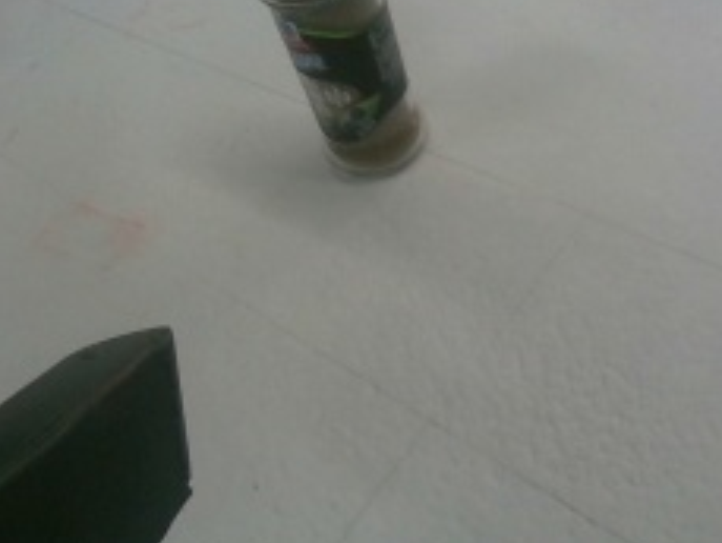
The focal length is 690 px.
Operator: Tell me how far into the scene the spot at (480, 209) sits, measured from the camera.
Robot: 0.248 metres
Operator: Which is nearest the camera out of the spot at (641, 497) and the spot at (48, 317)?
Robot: The spot at (641, 497)
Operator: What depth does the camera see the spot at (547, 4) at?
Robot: 0.312 metres
